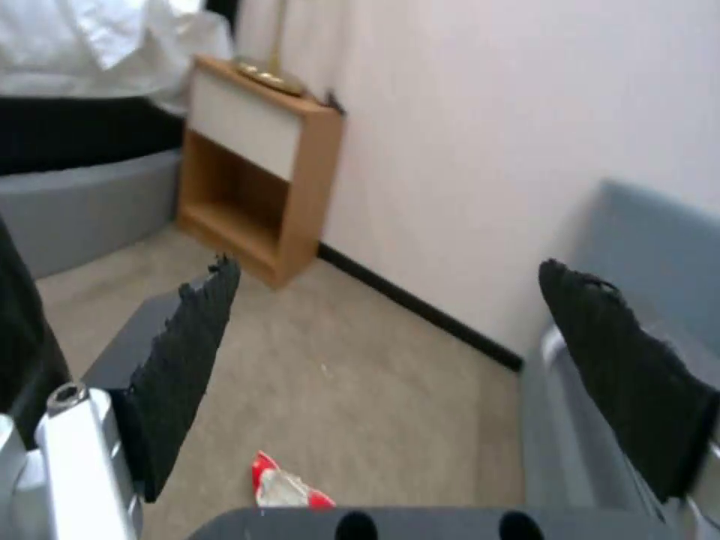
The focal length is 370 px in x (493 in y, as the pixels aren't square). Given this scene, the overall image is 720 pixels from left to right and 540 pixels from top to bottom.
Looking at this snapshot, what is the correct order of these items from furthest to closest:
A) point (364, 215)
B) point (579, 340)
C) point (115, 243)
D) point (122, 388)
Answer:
point (364, 215) → point (115, 243) → point (579, 340) → point (122, 388)

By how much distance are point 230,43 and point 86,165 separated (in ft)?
2.13

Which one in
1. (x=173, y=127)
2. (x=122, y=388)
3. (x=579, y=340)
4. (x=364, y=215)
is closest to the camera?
(x=122, y=388)

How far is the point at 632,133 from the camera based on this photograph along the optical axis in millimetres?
1068

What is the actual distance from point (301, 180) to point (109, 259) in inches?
22.14

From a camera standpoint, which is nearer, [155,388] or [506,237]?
[155,388]

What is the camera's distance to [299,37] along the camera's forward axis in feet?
4.36

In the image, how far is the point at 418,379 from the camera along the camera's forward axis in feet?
3.57

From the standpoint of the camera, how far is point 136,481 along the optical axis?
0.07m

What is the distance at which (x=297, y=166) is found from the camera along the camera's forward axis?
1071 millimetres

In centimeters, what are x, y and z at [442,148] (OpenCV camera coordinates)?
(27.4, -31.5, 124.6)

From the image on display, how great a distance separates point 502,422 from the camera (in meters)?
1.07

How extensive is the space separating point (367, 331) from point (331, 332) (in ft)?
0.43

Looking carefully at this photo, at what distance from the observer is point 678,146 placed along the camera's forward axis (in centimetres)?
103.9

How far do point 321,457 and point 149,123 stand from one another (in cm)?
87.9

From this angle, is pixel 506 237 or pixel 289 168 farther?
pixel 506 237

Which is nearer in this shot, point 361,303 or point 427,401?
point 427,401

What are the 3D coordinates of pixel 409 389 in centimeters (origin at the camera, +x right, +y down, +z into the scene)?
(13.7, 25.2, 104.2)

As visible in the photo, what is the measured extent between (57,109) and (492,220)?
1.21 meters

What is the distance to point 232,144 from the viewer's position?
110.1 cm

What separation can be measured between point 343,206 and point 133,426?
134.0 centimetres

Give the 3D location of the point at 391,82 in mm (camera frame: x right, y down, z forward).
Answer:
(104, -489, 1257)

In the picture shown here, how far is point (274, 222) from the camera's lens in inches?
53.92
